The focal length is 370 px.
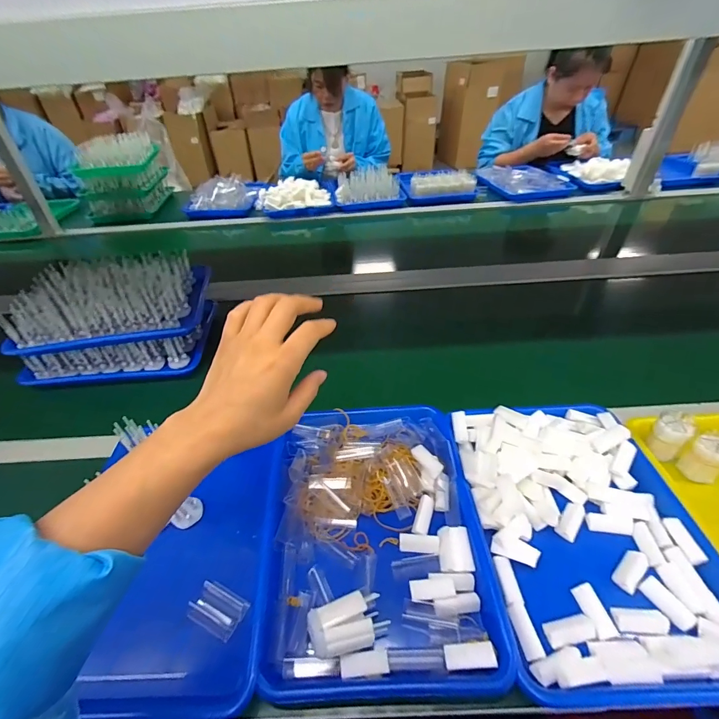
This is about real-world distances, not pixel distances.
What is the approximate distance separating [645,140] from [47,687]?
1783mm

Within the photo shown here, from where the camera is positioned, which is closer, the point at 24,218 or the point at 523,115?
the point at 24,218

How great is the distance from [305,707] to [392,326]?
4.313 feet

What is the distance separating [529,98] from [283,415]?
1.94 meters

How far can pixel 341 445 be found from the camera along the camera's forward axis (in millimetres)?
534

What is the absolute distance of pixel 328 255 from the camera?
2.02 metres

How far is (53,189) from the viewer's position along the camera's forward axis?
62.01 inches

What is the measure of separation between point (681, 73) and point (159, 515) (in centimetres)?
166.4

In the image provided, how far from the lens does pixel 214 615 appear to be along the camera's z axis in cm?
39.2

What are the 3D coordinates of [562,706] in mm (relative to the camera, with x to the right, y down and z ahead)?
(176, 305, 341)

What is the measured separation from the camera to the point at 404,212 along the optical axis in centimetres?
135.0

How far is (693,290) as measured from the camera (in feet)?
6.02

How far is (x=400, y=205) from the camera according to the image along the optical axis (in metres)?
1.35

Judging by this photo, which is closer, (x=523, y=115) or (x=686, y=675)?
(x=686, y=675)

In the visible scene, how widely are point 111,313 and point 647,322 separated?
231.7 centimetres

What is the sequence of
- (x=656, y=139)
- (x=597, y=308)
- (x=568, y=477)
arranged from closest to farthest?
(x=568, y=477) < (x=656, y=139) < (x=597, y=308)

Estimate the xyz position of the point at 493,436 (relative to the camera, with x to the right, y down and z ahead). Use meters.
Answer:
(0.179, 0.106, 0.521)

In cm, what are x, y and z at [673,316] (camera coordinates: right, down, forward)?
(150.5, -20.5, 190.8)

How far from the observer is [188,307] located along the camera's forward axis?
2.278ft

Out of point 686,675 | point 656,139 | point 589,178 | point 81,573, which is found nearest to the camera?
point 81,573

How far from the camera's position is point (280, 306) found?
11.40 inches

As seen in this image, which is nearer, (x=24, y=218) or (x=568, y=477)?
(x=568, y=477)

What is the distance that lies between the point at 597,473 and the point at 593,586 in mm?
140
